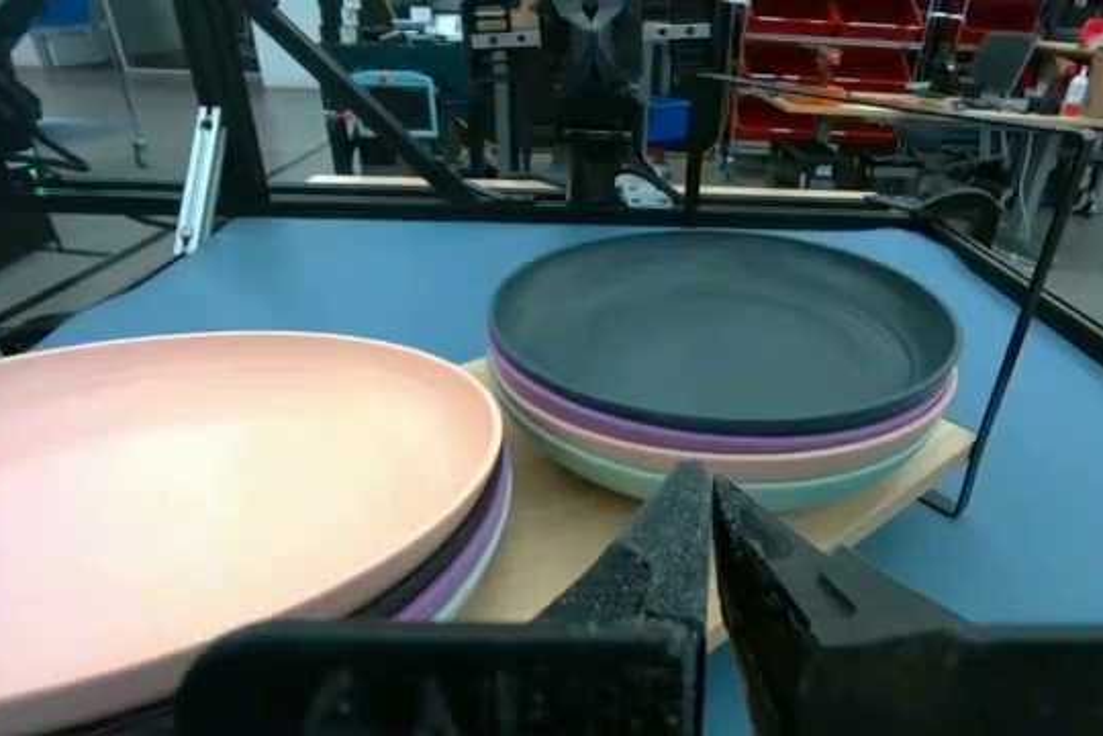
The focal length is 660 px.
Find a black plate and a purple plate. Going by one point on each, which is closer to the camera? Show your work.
Black plate: at (720, 334), depth ≈ 30.8 cm
Purple plate: at (579, 416), depth ≈ 21.0 cm
Compare the depths: 21.0 < 30.8
Answer: purple plate
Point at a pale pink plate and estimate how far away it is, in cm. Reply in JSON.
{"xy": [229, 477], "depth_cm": 22.2}
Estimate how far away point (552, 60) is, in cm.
46.3
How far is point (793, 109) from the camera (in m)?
2.946
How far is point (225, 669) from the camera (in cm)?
3.6
